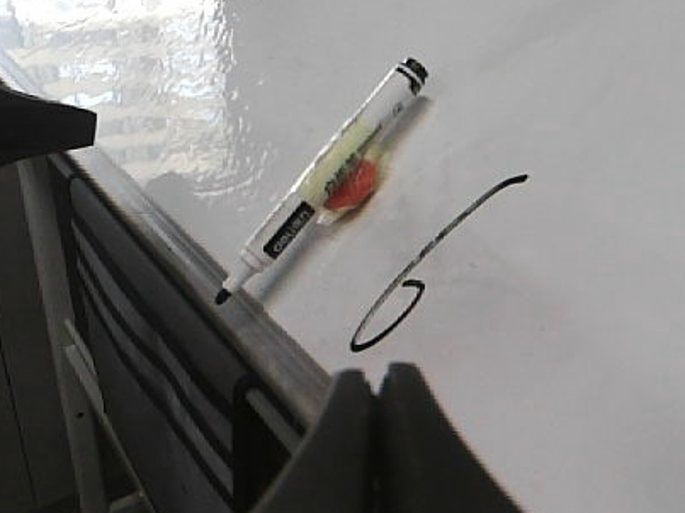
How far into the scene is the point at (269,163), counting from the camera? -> 0.439 m
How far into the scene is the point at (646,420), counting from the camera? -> 0.251 m
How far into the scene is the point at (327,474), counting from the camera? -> 0.085 m
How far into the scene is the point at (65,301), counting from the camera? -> 1.116 m
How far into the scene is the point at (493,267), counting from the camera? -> 0.312 m
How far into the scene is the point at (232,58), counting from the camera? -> 0.521 m
